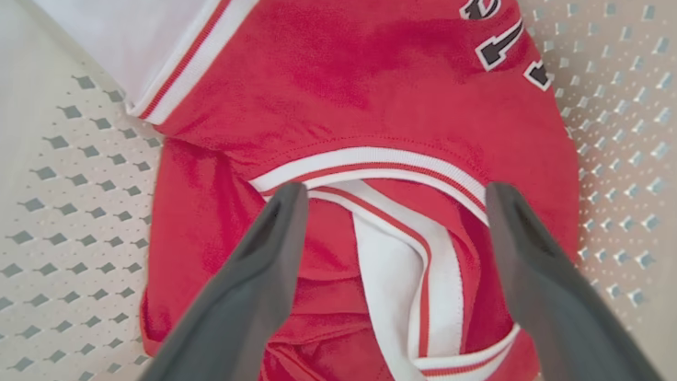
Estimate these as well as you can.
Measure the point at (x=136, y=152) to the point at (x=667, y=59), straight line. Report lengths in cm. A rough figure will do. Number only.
23

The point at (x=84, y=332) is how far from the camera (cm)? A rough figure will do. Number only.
23

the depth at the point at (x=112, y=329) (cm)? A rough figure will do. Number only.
25

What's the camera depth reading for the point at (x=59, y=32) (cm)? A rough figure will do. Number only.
18

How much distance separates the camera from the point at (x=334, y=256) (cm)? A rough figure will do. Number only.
22

